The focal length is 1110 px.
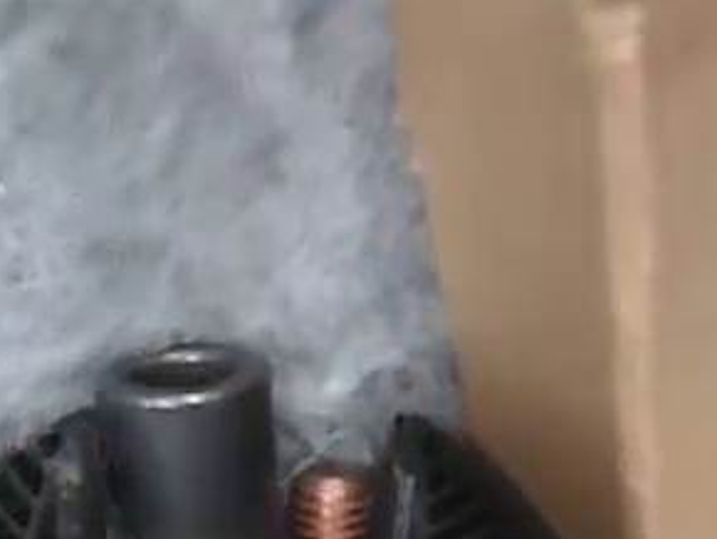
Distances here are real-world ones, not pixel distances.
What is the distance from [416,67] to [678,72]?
31 mm

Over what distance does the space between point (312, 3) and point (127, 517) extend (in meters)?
0.055

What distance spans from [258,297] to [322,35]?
0.028 m

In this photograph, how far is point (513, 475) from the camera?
0.113 m

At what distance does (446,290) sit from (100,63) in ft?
0.141

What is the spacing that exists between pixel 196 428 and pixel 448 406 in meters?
0.034

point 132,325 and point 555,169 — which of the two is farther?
point 132,325

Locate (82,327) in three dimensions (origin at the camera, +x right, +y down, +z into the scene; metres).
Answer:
(-0.029, 0.006, 0.114)

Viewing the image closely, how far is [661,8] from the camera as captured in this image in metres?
0.122

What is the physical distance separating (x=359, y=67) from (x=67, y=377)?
0.044 metres

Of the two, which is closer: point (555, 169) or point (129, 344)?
point (555, 169)

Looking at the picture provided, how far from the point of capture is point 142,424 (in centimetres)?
10.3

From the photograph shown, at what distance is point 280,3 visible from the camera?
0.374 feet

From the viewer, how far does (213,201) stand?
4.53 inches

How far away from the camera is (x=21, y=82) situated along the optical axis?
108 millimetres

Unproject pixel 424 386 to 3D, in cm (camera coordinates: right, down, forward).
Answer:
(0.7, 1.3, 12.5)

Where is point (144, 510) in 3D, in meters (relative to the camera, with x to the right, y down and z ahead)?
(-0.020, 0.023, 0.106)

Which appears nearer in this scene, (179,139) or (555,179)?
(555,179)

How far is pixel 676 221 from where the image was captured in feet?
0.418

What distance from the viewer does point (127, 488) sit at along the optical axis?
0.348ft

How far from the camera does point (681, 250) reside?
128 millimetres
